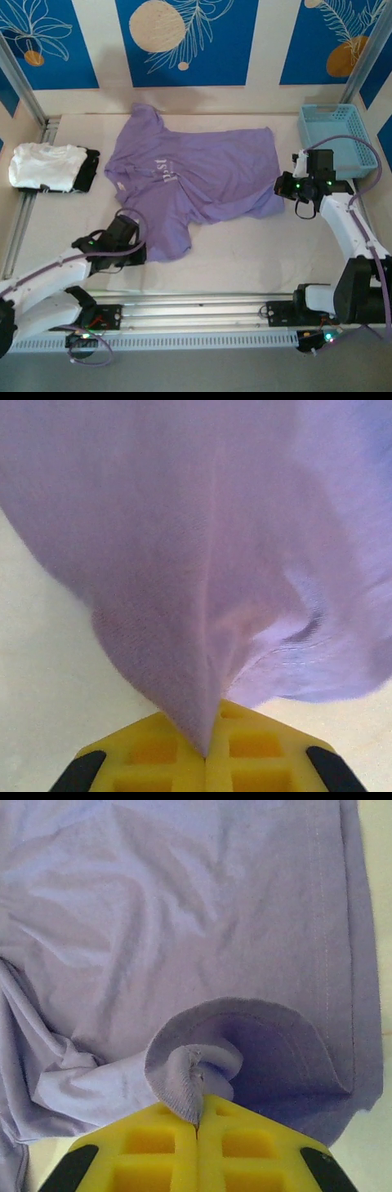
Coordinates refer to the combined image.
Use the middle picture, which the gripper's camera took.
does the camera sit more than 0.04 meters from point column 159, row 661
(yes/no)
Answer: yes
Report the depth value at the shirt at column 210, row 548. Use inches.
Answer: 4.0 inches
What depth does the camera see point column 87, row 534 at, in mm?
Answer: 93 millimeters
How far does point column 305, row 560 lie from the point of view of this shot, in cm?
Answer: 11.5 centimeters
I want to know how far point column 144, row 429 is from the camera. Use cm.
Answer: 9.6 centimeters
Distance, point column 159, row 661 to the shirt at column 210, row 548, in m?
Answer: 0.039 meters
